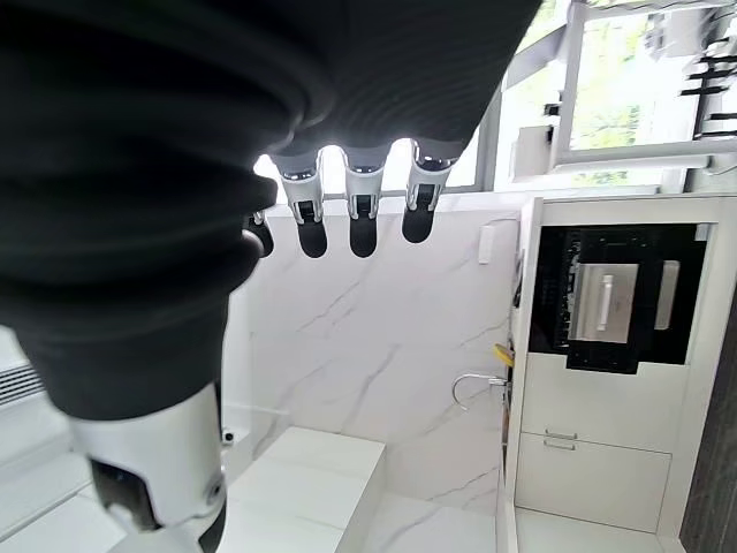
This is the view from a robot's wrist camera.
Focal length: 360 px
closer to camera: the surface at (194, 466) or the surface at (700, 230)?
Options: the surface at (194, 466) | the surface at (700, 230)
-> the surface at (194, 466)
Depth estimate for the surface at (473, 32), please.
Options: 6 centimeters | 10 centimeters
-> 6 centimeters
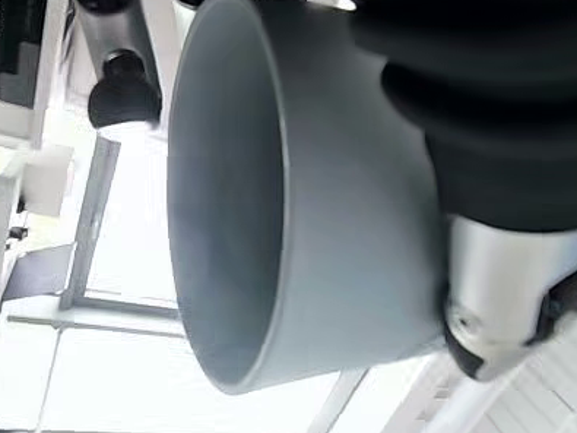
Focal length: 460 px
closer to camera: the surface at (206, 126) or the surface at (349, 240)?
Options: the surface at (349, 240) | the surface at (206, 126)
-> the surface at (349, 240)
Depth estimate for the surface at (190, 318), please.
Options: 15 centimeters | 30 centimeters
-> 15 centimeters
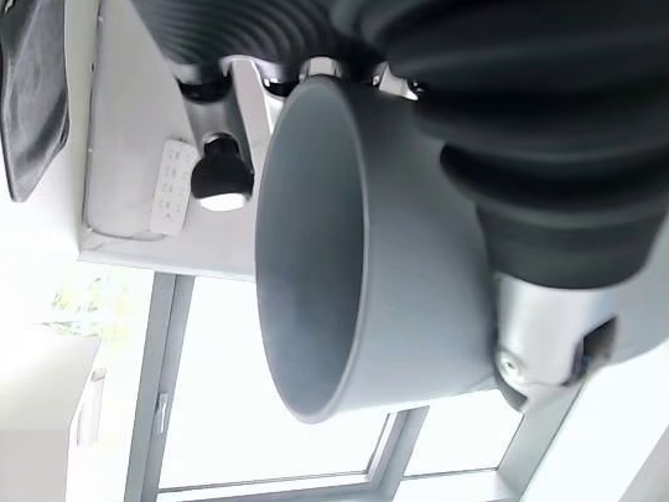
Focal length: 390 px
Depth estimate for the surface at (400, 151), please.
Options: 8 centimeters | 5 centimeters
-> 8 centimeters
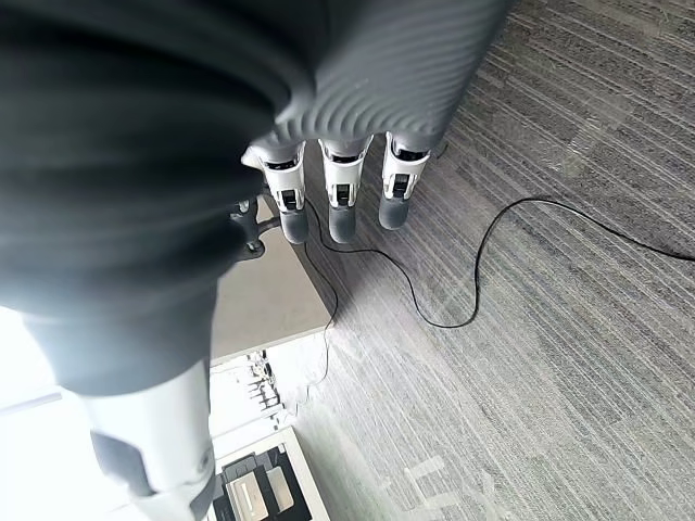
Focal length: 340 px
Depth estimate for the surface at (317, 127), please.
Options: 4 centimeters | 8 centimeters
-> 8 centimeters
